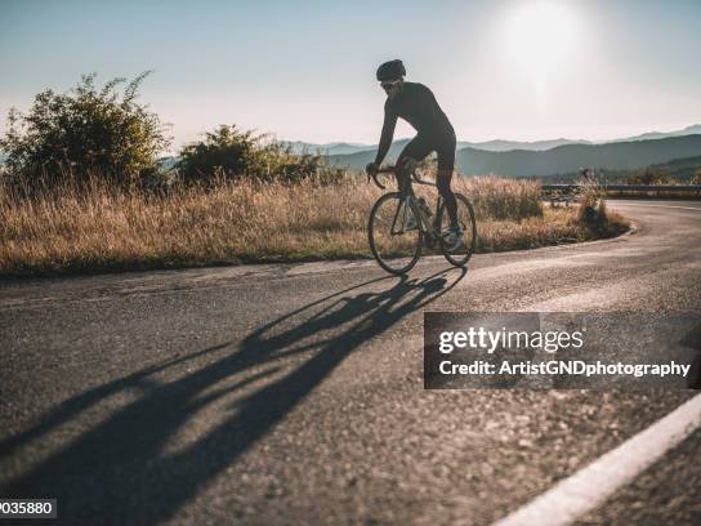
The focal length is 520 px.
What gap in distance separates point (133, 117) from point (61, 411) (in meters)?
14.1

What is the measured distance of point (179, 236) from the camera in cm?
826

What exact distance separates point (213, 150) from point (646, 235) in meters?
12.8

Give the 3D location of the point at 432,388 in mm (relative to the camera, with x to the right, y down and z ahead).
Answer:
(433, 664, 2754)

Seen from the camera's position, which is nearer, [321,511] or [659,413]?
[321,511]

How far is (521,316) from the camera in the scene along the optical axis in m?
4.11

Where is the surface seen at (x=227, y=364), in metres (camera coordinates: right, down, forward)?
(-0.74, 0.61, 3.14)

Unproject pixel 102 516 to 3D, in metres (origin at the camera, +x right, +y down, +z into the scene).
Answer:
(-0.81, 0.83, 1.71)

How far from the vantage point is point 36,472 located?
1.97 metres

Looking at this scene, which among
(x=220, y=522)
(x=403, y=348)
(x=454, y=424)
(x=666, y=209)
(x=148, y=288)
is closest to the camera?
(x=220, y=522)

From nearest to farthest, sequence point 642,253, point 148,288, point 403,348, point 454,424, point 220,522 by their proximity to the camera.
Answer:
point 220,522 → point 454,424 → point 403,348 → point 148,288 → point 642,253

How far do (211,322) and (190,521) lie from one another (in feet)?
8.23

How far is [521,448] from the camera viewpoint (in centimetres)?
212

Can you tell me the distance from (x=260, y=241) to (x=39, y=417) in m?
5.94

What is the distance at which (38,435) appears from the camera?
88.8 inches

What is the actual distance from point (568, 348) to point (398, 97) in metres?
4.04

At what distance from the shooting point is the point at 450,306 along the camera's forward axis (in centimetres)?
455

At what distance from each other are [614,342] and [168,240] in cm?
646

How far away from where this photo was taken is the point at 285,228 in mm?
10045

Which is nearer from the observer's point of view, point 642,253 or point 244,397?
point 244,397

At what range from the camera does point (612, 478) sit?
1.87m

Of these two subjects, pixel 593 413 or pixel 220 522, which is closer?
pixel 220 522

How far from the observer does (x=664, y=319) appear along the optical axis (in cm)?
398
